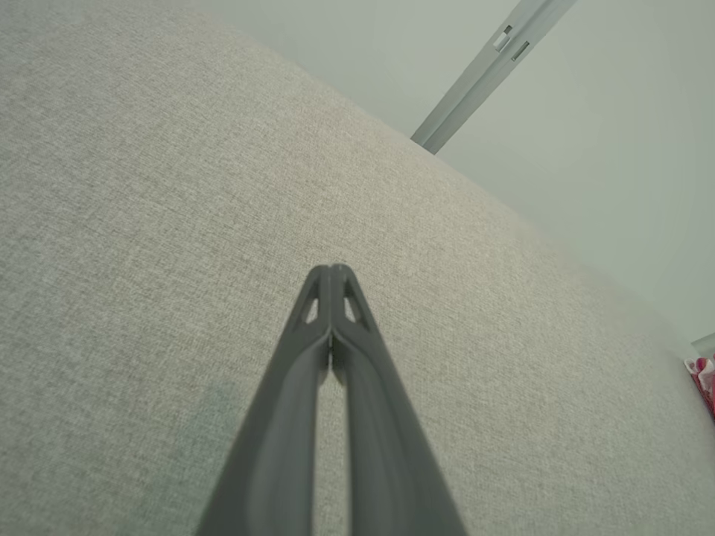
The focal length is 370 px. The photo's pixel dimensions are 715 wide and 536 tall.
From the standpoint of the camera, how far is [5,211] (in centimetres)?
12.0

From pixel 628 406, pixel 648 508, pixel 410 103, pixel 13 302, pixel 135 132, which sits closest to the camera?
pixel 13 302

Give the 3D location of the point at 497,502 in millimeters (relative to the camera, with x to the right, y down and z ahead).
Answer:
(66, 111, 180)

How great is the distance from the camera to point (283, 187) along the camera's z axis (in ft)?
0.70

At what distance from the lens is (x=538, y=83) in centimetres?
59.0

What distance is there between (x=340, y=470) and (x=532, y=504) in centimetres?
11.2

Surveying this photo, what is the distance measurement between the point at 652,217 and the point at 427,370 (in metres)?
0.76

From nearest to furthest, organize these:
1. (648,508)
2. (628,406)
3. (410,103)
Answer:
(648,508) < (628,406) < (410,103)

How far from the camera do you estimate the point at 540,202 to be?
73.1 cm

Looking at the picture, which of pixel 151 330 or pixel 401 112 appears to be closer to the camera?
pixel 151 330

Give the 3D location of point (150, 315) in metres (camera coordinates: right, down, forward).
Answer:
(-0.079, 0.018, 0.133)

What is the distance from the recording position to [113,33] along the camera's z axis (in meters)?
0.21

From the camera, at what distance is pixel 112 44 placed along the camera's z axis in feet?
0.67

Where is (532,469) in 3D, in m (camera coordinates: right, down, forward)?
(0.093, 0.107, 0.203)

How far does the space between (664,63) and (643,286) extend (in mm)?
483

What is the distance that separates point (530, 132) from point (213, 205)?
2.061ft

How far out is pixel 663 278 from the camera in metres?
0.83

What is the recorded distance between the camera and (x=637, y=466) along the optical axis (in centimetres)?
26.7

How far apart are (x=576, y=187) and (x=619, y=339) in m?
0.42

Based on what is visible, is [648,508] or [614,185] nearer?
[648,508]

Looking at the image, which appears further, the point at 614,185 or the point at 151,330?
the point at 614,185

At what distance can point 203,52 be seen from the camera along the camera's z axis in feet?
0.84

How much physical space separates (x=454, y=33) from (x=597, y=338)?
1.560ft
